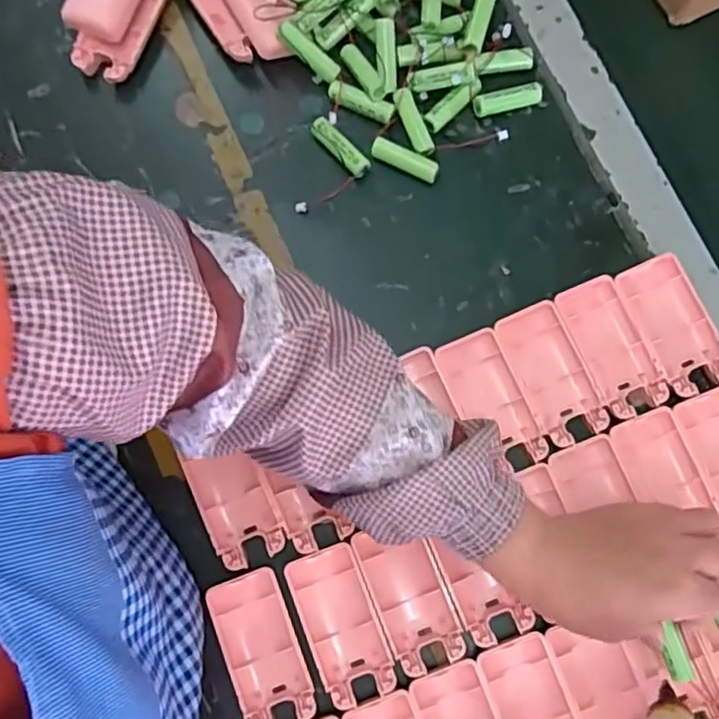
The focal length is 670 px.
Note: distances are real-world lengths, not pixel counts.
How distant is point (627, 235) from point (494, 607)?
0.27 metres

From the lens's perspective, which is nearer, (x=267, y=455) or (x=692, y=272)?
(x=267, y=455)

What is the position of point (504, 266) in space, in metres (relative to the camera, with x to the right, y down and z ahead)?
(0.103, -0.065, 0.471)

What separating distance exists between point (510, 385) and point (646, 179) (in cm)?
18.4

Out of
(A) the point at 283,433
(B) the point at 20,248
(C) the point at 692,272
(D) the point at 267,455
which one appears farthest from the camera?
(C) the point at 692,272

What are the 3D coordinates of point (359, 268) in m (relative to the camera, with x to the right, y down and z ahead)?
(0.001, -0.063, 0.475)

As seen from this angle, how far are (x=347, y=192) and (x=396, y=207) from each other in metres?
0.04

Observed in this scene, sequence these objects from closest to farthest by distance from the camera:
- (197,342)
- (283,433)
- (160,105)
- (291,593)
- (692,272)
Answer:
(197,342) < (283,433) < (291,593) < (692,272) < (160,105)

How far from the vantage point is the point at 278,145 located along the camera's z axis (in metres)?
0.50

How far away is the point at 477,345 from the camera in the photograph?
45.0 centimetres

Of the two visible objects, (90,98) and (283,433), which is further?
(90,98)

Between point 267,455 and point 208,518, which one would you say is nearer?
point 267,455

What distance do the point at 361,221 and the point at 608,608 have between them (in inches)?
11.84

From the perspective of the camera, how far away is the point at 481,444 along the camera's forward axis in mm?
342

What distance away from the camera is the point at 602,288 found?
455 mm

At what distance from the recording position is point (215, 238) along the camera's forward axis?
32.3cm

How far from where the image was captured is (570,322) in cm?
45.5

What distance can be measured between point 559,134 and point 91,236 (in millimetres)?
367

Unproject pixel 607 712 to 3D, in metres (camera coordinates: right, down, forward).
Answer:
(0.155, 0.220, 0.399)

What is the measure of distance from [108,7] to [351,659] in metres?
0.49

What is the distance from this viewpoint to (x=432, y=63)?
1.622 feet

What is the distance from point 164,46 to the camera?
1.725 ft

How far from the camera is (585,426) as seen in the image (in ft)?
1.42
